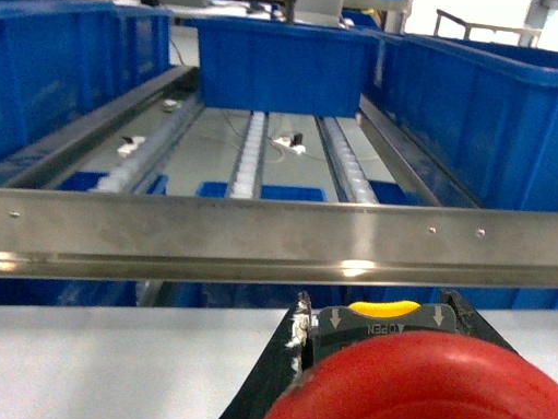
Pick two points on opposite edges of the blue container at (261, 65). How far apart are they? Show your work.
Real span ≈ 32.3 cm
Edge pixels: (201, 60), (366, 74)
Span in the image = √((366 − 201)² + (74 − 60)²) = 166 px
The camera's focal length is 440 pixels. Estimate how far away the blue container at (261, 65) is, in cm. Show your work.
Depth = focal length × real span ÷ span in the image = 440 × 32.3 ÷ 166 = 85.6 cm
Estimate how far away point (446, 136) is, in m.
0.67
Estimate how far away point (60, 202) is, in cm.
41.5
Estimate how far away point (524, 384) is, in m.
0.07
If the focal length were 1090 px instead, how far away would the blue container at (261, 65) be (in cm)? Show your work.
Depth = focal length × real span ÷ span in the image = 1090 × 32.3 ÷ 166 = 212.1 cm
